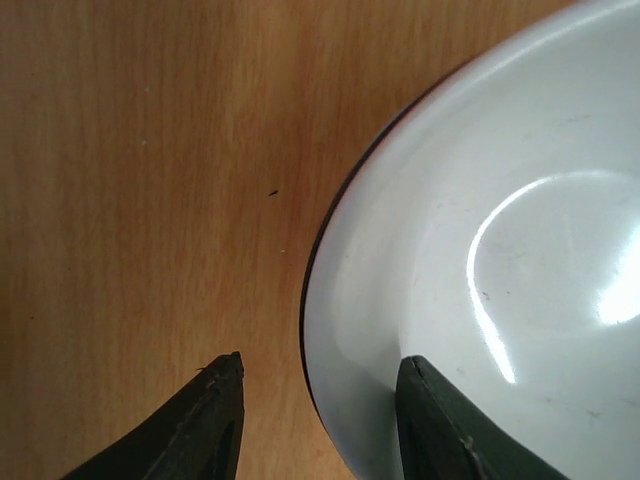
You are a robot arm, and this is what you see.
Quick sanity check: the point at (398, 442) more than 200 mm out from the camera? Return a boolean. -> false
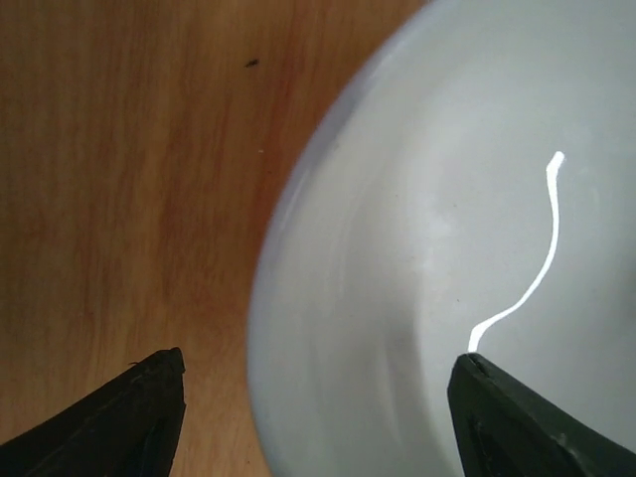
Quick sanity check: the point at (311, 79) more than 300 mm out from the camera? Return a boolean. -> false
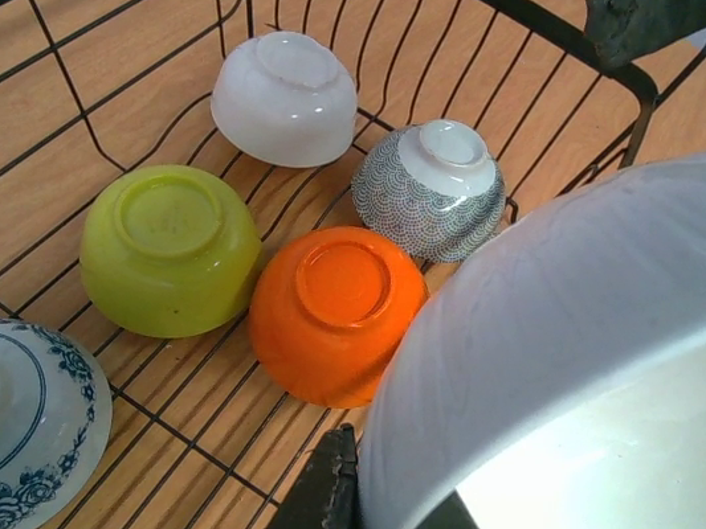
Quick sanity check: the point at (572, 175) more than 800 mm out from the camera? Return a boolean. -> false
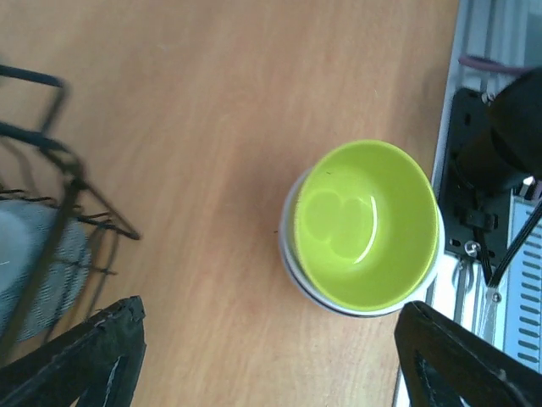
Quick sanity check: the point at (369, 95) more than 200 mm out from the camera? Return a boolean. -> true
